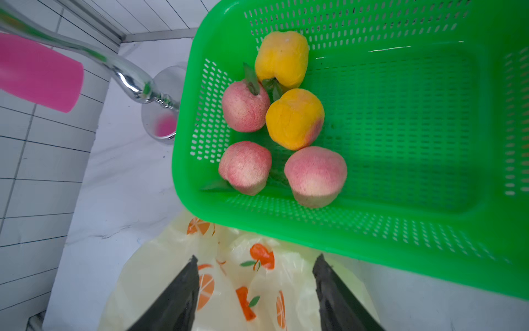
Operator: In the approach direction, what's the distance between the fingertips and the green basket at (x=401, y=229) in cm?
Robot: ~6.9 centimeters
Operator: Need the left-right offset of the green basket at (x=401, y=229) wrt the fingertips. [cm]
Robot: 13.4 centimeters right
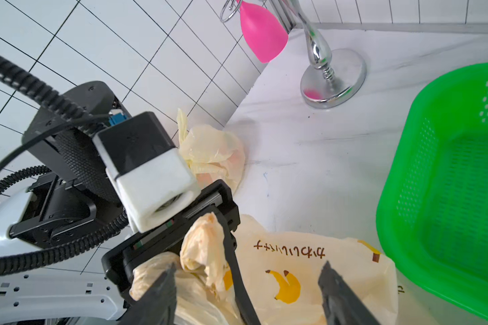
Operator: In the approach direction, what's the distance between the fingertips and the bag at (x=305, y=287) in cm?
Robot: ~7.1 centimeters
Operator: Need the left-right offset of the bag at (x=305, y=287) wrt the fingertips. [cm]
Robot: 5.0 centimeters right
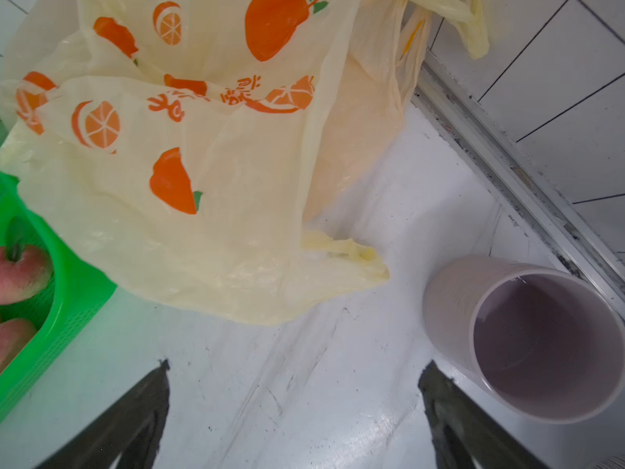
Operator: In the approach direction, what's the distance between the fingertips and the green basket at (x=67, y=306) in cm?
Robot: ~12.3 centimeters
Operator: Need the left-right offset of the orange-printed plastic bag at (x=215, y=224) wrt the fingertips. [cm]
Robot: 5.5 centimeters left
